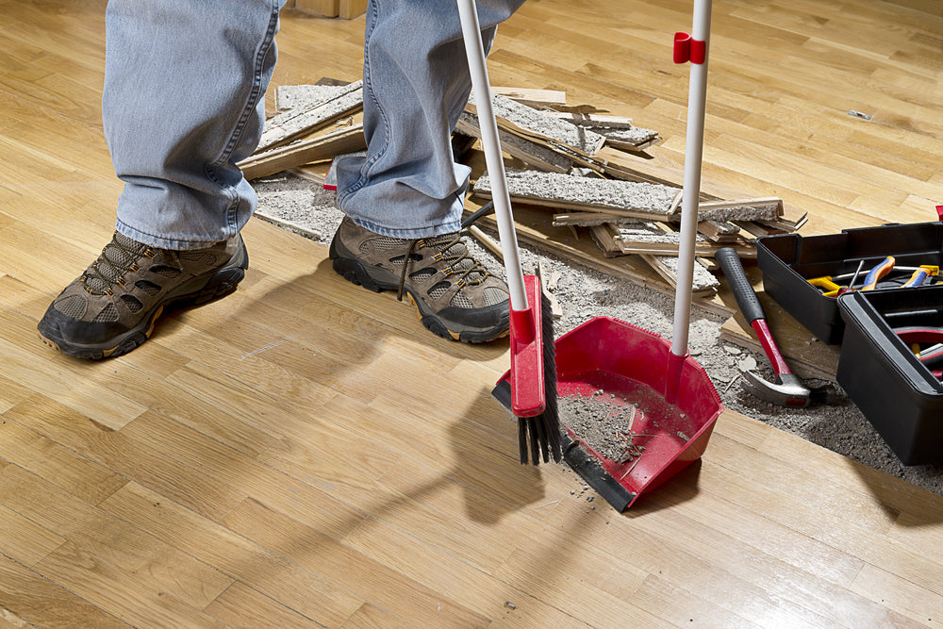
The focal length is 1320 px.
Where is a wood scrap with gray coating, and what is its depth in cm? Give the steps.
Location: (585, 193)
Opposite edges: (475, 182), (671, 201)
Size in the image = √((671 - 475)² + (201 - 182)²) = 197 px
Actual size ≈ 30.7 cm
Depth = focal length · actual size / size in the image = 1320 · 30.7 / 197 = 205.7 cm
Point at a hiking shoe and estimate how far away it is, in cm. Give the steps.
Location: (136, 294)
Opposite edges: (41, 334), (243, 249)
Size in the image = √((243 - 41)² + (334 - 249)²) = 219 px
Actual size ≈ 30.0 cm
Depth = focal length · actual size / size in the image = 1320 · 30.0 / 219 = 180.8 cm
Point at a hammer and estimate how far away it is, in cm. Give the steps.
Location: (757, 321)
Opposite edges: (723, 247), (789, 405)
Size in the image = √((789 - 723)² + (405 - 247)²) = 171 px
Actual size ≈ 23.4 cm
Depth = focal length · actual size / size in the image = 1320 · 23.4 / 171 = 180.6 cm
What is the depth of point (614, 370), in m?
1.757
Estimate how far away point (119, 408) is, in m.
1.712
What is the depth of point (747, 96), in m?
2.515
